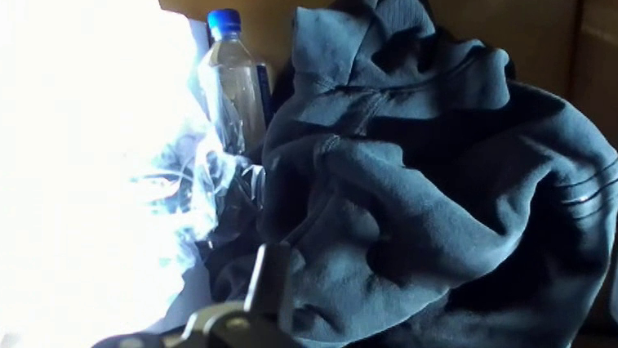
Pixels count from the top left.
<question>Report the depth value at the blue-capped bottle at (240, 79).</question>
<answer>24.6 in</answer>
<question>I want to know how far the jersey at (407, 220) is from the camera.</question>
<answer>18.6 in</answer>
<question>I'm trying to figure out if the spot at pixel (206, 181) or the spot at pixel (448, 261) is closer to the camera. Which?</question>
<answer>the spot at pixel (448, 261)</answer>
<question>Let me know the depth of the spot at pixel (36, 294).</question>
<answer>19.8 in</answer>
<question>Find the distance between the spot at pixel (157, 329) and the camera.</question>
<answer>21.3 in</answer>
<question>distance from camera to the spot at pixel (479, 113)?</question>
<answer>20.8 in</answer>
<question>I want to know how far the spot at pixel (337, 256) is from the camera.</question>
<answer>18.9 in</answer>
